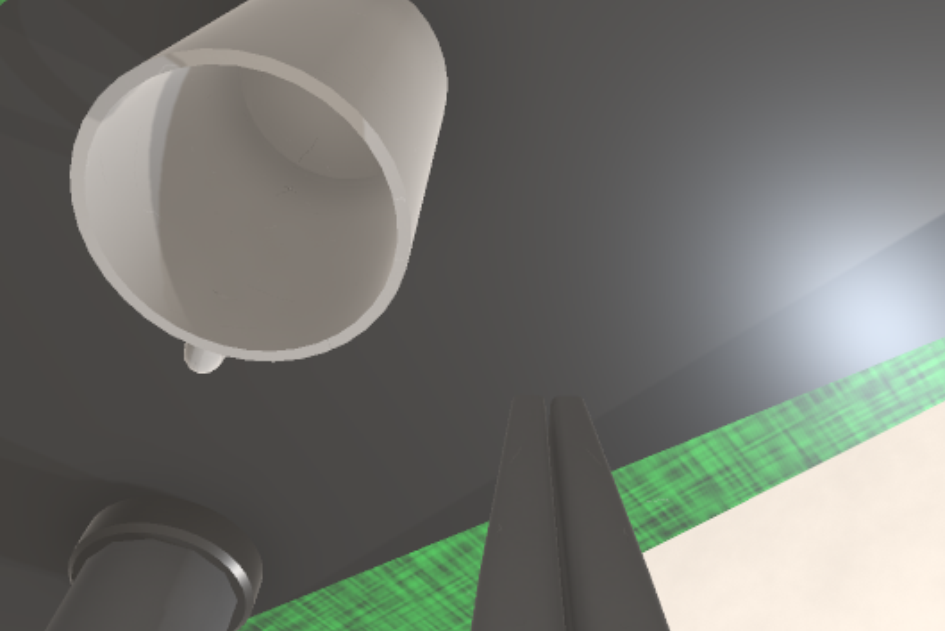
distance gripper fingertips→the mug?
(A) 0.092 m
(B) 0.165 m
(C) 0.052 m
(B)
What's the lateral misalignment of the surface at (736, 213) relative to the jaws?
(A) left 0.080 m
(B) right 0.080 m
(B)
